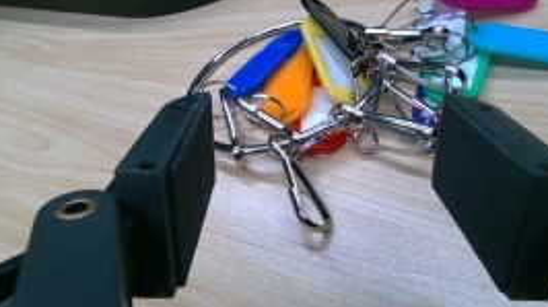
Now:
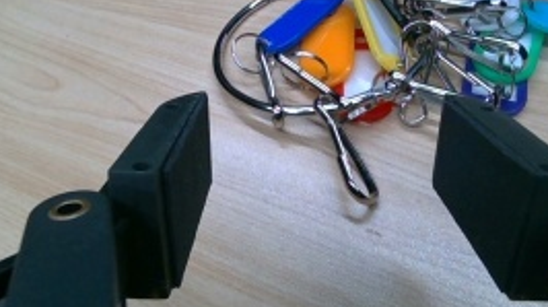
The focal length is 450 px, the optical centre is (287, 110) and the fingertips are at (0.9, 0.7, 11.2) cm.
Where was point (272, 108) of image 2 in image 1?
[233, 149]
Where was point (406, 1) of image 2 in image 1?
[360, 36]
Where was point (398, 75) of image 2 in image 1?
[346, 107]
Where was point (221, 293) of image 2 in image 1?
out of view
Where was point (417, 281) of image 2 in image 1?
[366, 302]
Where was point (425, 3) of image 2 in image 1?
[377, 36]
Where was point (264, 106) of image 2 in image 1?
[228, 147]
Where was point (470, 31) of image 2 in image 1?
[415, 59]
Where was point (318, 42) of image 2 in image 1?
[279, 82]
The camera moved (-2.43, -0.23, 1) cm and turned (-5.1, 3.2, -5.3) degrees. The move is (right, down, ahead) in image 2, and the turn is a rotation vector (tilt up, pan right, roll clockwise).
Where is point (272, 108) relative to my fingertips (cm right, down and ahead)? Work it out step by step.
In image 1: (233, 149)
Lens distortion: small
Without the rotation = (233, 149) rotated by (5.1, -3.2, 5.3) degrees = (206, 103)
Parallax in x = 206 − 272 = -66 px
Pixels from centre = 206 − 287 = -81 px
Depth = (focal length × move right − pixels from centre × move ahead) / parallax = (450 × (-2.43) − (-81) × 1) / (-66) = (-1093.5 − (-81)) / (-66) = -1012.5 / (-66) = 15.3 cm
Right of the camera = (x − centre x) × depth / focal length = (272 − 287) × 15.3 / 450 = -0.5 cm
Down from the camera = (y − centre y) × depth / focal length = (108 − 110) × 15.3 / 450 = -0.1 cm
Offset = (right, down, depth) − fingertips = (-0.5, -0.1, 15.3) − (0.9, 0.7, 11.2) = (-1.4, -0.8, 4.1) cm
If I closed now, would that point be between the fingertips? no
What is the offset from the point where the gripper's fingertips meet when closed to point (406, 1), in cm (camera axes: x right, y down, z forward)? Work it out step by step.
In image 1: (360, 36)
Lens distortion: small
Without the rotation = (360, 36) rotated by (5.1, -3.2, 5.3) degrees = (344, 1)
Parallax in x = 344 − 406 = -62 px
Pixels from centre = 344 − 287 = 57 px
Depth = (focal length × move right − pixels from centre × move ahead) / parallax = (450 × (-2.43) − 57 × 1) / (-62) = (-1093.5 − 57) / (-62) = -1150.5 / (-62) = 18.6 cm
Right of the camera = (x − centre x) × depth / focal length = (406 − 287) × 18.6 / 450 = 4.9 cm
Down from the camera = (y − centre y) × depth / focal length = (1 − 110) × 18.6 / 450 = -4.5 cm
Offset = (right, down, depth) − fingertips = (4.9, -4.5, 18.6) − (0.9, 0.7, 11.2) = (4.0, -5.2, 7.4) cm
If I closed now, would that point be between the fingertips? no
